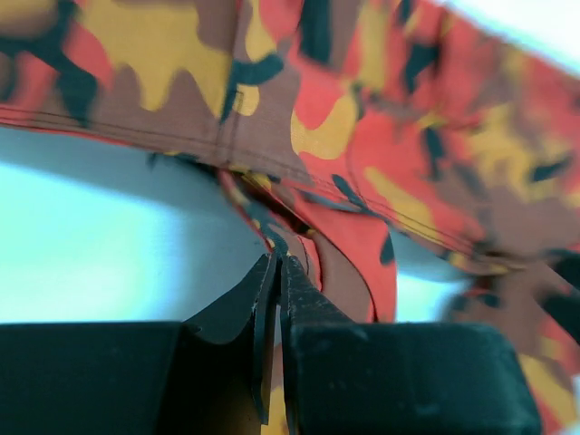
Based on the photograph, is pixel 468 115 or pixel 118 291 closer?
pixel 118 291

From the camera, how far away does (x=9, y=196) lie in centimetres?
20.8

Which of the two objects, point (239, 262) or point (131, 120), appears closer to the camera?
point (131, 120)

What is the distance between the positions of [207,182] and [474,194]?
0.829 ft

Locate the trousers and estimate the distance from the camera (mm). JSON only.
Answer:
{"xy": [381, 136], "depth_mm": 303}

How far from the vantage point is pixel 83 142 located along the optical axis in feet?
0.739

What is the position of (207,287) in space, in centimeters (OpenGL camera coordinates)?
(-6.0, -4.6, -25.2)

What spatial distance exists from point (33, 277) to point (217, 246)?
0.112 m

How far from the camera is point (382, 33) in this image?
31.1cm

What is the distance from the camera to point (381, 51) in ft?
1.018

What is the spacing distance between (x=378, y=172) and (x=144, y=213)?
18.1 centimetres

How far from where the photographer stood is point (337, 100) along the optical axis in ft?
0.915

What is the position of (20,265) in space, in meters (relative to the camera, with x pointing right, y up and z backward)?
(-0.162, -0.025, -0.208)

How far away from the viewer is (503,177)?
36.5 centimetres

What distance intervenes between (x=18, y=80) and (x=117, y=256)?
112 millimetres

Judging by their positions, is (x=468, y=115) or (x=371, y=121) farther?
(x=468, y=115)

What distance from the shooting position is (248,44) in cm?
23.6

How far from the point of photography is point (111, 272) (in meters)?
0.228
